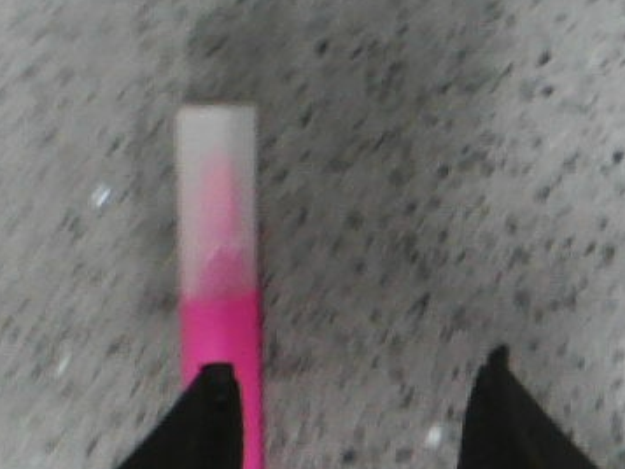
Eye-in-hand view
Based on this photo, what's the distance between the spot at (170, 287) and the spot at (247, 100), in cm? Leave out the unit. 4
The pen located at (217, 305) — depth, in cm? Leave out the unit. 17
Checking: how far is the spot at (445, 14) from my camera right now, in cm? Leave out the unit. 15
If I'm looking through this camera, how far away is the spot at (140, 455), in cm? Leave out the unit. 9
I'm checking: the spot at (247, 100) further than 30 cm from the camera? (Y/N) N
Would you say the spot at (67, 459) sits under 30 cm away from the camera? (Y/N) Y
